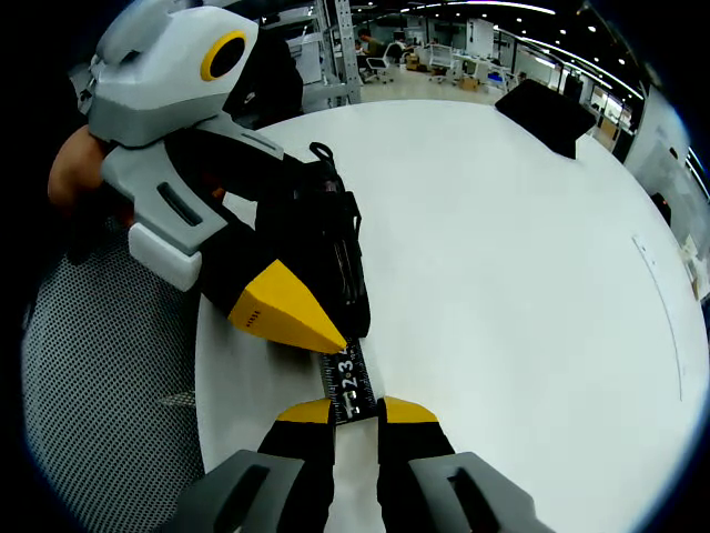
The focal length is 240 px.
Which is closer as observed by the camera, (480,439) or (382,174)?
(480,439)

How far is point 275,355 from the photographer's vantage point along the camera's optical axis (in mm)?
143

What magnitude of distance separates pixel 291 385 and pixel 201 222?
106mm

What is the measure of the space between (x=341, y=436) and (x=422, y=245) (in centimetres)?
14.5

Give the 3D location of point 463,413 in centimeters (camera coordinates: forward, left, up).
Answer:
(11.3, -6.2, -7.8)

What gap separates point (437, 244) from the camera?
17.5 centimetres

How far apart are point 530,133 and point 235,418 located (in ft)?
2.015

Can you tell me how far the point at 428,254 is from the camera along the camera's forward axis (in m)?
0.170

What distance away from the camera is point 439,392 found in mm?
122

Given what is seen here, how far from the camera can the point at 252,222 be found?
214 millimetres

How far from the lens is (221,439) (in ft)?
0.369

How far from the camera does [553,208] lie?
0.193 m

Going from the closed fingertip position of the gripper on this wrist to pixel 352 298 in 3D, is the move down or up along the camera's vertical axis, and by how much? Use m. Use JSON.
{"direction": "up", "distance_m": 0.054}

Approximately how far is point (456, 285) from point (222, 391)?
0.180 meters

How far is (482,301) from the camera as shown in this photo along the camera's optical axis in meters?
0.148

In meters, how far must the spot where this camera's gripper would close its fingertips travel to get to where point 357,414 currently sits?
0.024

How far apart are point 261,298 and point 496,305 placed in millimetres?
148

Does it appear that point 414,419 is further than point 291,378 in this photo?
No

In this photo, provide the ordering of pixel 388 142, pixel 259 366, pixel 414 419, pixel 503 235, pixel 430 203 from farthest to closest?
pixel 388 142 > pixel 430 203 > pixel 503 235 > pixel 259 366 > pixel 414 419

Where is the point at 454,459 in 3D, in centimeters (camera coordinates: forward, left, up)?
(5.1, -2.9, -5.3)

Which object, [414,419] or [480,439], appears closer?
[414,419]

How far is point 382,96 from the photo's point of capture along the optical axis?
213.5cm

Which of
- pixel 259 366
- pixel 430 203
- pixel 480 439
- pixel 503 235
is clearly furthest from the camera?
pixel 430 203

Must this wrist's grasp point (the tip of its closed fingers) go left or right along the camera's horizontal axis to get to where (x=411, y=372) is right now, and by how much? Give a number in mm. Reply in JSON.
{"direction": "right", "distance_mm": 28}

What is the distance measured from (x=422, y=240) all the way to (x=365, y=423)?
13.7 centimetres

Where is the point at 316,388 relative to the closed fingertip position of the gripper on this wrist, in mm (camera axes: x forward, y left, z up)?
(6, 29, -3)

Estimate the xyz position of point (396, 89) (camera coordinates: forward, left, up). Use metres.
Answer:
(2.295, -0.517, 2.528)
